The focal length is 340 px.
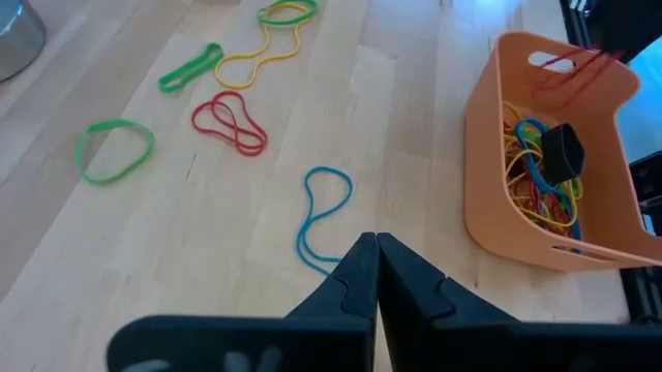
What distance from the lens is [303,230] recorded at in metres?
0.27

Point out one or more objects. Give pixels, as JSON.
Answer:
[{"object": "yellow band", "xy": [252, 55]}, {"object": "red figure-eight band", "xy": [229, 120]}, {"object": "flattened green band", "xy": [191, 70]}, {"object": "green ring", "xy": [114, 150]}, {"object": "blue band", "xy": [323, 215]}]

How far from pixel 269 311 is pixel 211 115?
0.18 m

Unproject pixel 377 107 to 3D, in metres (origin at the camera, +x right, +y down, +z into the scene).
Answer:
(0.044, -0.083, 0.341)

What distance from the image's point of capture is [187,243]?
0.25 metres

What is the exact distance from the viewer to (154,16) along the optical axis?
34.6cm

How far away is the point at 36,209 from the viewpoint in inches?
9.51

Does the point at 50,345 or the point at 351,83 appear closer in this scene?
the point at 50,345

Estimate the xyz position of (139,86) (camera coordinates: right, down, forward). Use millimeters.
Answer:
(-178, -95, 303)

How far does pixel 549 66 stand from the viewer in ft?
1.24

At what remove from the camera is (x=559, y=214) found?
0.977 ft

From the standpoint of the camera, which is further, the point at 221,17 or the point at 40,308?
the point at 221,17

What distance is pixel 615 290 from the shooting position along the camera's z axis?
11.54 inches

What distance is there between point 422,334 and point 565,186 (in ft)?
1.01

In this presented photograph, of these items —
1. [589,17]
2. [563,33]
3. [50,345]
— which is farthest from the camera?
[589,17]

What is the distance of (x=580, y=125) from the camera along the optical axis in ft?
1.13

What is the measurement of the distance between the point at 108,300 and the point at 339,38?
0.33 metres

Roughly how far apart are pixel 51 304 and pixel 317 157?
0.22 meters
